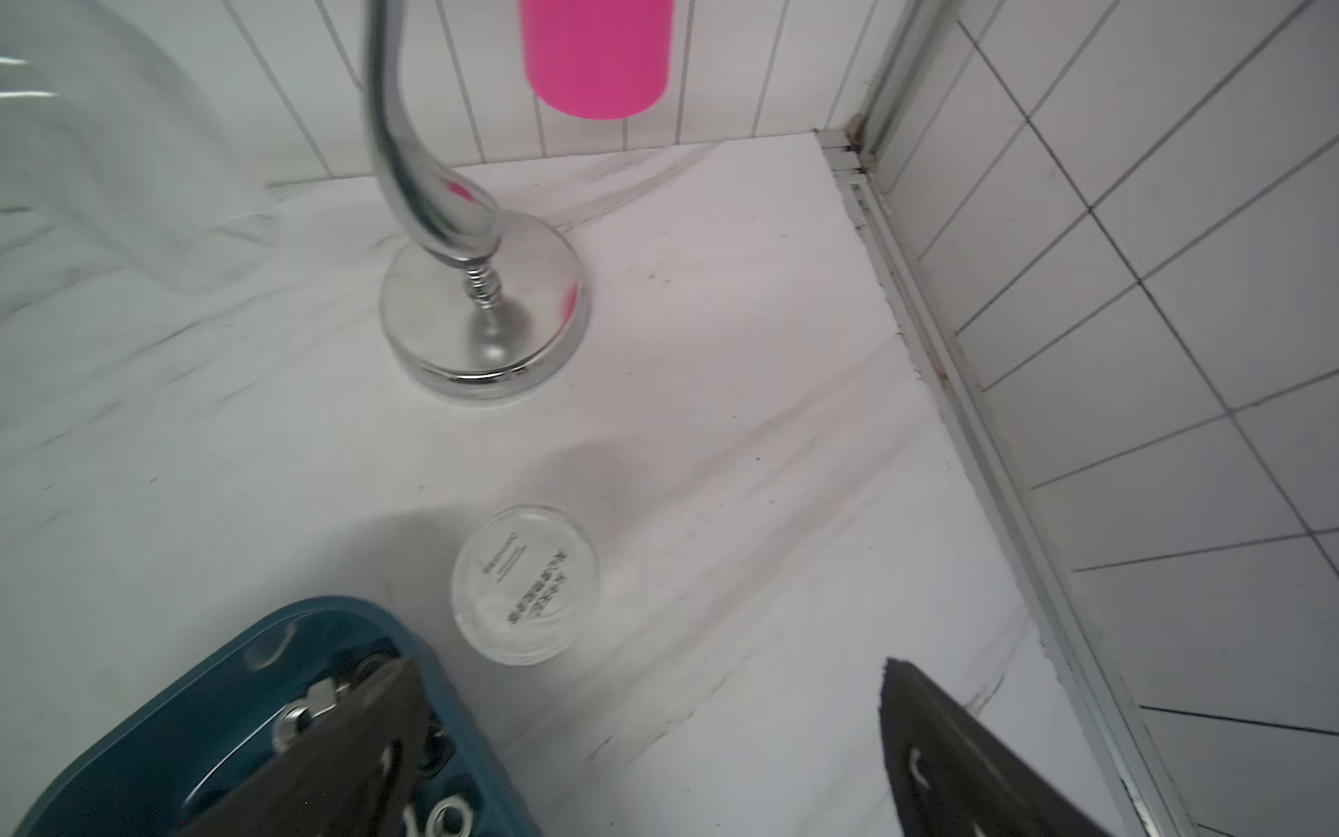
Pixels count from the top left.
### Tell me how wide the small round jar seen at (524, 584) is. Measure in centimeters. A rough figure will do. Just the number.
7

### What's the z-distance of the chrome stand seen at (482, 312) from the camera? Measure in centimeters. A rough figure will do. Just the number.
33

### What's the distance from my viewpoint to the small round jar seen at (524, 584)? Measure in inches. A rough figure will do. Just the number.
9

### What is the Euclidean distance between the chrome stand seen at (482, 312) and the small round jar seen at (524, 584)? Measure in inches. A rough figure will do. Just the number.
7

